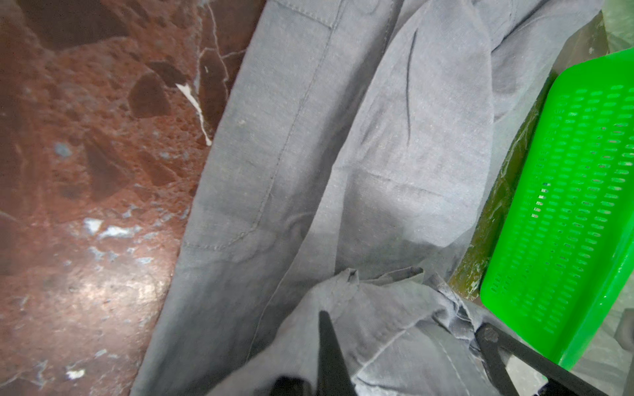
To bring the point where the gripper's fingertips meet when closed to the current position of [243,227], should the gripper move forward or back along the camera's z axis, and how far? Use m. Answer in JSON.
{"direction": "forward", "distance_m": 0.033}

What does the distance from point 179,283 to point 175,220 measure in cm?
3.4

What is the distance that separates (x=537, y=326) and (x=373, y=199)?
0.902ft

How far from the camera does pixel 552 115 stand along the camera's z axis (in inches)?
10.07

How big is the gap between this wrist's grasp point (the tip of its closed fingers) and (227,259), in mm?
63

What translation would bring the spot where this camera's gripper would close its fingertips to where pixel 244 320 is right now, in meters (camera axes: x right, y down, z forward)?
(-0.045, 0.023, 0.049)

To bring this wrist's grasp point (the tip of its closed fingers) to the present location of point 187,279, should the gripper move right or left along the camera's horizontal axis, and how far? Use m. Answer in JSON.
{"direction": "left", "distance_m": 0.069}

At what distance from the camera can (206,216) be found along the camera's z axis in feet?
0.387

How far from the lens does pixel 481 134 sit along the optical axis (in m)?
0.151

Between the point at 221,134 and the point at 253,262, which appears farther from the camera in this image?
the point at 253,262

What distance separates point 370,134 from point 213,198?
95 millimetres

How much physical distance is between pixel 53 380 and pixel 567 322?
0.403 m

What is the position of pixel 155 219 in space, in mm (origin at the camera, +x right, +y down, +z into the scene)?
(-78, 10, 108)

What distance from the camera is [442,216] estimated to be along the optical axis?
169mm

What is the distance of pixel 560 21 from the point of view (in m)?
0.174

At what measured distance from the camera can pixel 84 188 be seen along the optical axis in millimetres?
93

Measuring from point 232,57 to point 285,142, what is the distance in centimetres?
4.4

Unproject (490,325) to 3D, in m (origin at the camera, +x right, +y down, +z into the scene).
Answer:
(0.137, 0.094, 0.174)

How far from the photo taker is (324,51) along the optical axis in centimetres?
11.7

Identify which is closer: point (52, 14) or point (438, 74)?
point (52, 14)

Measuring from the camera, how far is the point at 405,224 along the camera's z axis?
0.162 metres

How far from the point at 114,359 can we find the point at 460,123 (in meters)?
0.237

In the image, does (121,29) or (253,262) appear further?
(253,262)

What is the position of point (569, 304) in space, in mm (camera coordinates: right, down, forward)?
(260, 103, 228)

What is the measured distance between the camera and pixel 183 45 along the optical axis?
0.316ft
